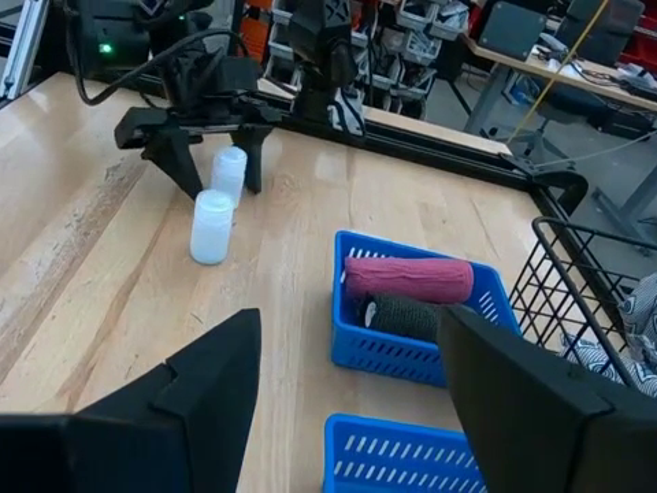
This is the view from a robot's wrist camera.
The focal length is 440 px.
The small white bottle @ [214, 204] less wide than 2.8 in? Answer yes or no.
Answer:
yes
wondering how long the small white bottle @ [214, 204] is
No need to be exact.
Answer:
about 3 in
